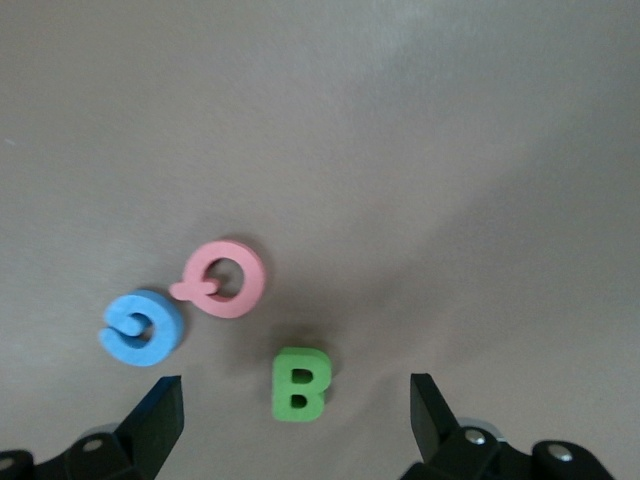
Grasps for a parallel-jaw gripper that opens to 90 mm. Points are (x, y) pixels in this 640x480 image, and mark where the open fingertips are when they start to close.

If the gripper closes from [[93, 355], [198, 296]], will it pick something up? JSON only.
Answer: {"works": false, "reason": "blocked"}

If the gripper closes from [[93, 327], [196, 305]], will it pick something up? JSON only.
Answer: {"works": false, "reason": "blocked"}

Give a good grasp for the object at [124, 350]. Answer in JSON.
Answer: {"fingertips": [[104, 277], [186, 372]]}

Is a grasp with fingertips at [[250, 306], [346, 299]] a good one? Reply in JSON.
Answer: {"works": false, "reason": "misses"}

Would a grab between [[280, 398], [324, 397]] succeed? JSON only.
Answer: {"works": false, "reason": "finger_hits_object"}

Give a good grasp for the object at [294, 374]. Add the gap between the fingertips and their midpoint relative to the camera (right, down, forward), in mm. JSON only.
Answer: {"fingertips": [[249, 378], [354, 381]], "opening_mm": 47, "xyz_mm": [-9, 61, 172]}

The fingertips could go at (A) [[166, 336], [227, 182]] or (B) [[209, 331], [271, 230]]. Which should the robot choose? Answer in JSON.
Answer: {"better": "B", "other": "blocked"}

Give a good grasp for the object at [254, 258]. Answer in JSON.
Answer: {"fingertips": [[183, 228], [271, 323]]}

